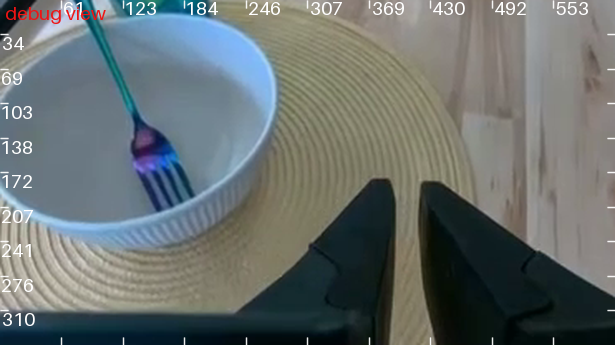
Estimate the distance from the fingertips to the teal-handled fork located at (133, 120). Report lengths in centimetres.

27 centimeters

